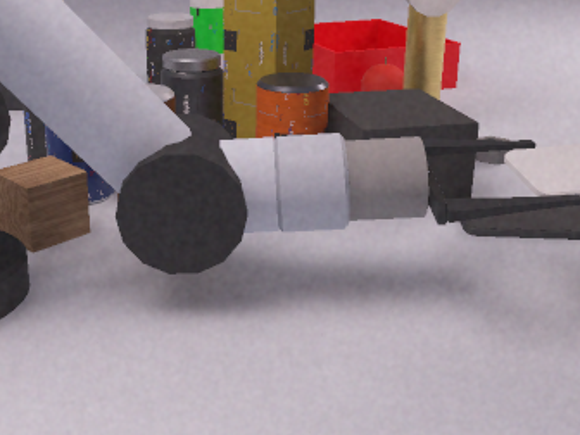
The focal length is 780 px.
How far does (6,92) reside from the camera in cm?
104.0

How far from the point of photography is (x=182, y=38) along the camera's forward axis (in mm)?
1051

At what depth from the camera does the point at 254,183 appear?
550 millimetres

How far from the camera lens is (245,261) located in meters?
0.66

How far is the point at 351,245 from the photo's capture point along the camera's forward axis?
27.32 inches

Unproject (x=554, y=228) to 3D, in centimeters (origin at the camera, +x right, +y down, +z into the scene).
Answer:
(23.3, 0.9, 72.3)

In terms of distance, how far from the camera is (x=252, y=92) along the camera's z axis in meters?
0.86

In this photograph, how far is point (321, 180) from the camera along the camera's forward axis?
1.806 feet

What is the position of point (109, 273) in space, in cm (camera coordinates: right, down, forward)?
(-14.7, 4.6, 62.9)

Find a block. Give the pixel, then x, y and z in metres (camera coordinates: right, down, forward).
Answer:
[42,202], at (-0.211, -0.012, 0.648)

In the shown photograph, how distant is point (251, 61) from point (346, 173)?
0.34 metres

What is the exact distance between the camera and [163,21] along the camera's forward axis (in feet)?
3.40

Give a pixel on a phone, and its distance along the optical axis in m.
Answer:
[561, 223], 0.734 m

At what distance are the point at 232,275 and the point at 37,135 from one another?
0.30 meters
